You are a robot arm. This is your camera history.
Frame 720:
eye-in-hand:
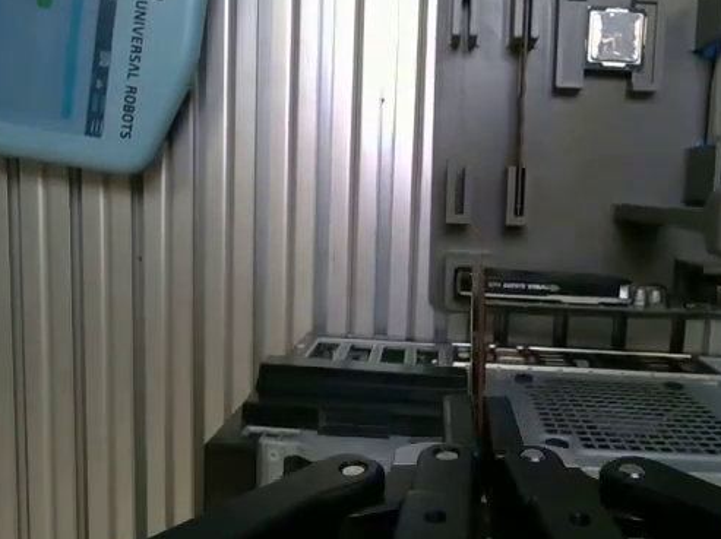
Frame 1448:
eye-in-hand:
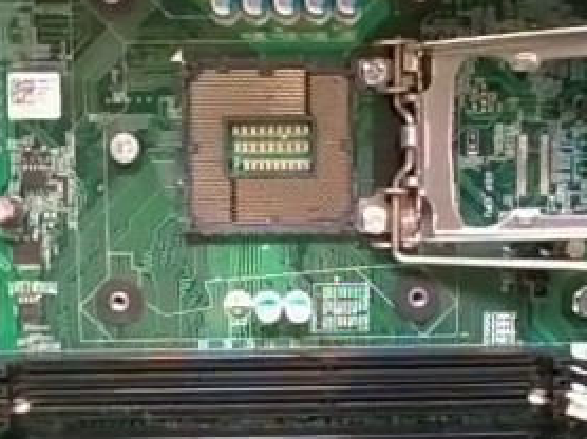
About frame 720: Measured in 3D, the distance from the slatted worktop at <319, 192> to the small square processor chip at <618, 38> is 206 mm.
